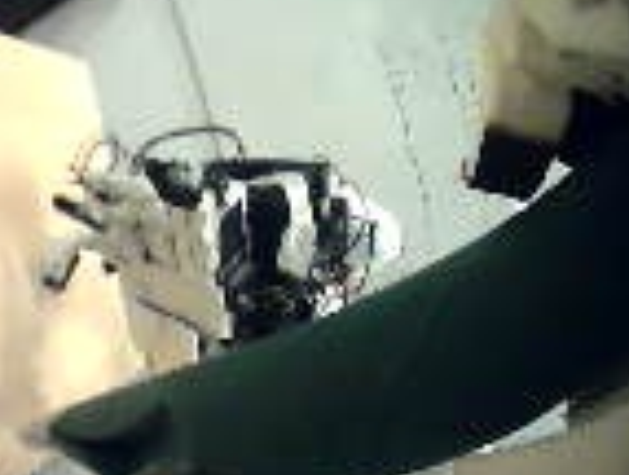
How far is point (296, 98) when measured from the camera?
41.66 inches

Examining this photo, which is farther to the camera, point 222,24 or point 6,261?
point 222,24

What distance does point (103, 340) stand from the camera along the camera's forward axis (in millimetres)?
535

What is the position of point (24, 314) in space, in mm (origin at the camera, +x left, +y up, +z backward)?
(398, -124, -340)

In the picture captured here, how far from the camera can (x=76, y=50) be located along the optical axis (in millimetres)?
978

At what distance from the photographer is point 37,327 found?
364 mm

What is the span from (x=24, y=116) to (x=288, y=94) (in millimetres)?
817

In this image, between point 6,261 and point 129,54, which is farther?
point 129,54

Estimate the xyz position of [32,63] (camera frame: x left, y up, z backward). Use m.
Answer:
(0.476, 0.352, -0.414)

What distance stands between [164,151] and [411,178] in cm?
81.9

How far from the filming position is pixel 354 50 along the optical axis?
3.411ft

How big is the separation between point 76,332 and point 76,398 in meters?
0.12

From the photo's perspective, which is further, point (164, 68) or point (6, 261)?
point (164, 68)

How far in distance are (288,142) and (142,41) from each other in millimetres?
653

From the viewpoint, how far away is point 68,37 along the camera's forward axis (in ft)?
3.16

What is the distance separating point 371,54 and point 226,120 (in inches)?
20.31

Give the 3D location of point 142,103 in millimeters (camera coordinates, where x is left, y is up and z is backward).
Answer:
(568, 504, -1040)

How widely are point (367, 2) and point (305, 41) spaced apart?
253mm

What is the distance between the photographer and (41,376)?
1.176 ft

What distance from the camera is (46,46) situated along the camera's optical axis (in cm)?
95.9

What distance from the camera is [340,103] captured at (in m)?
1.07
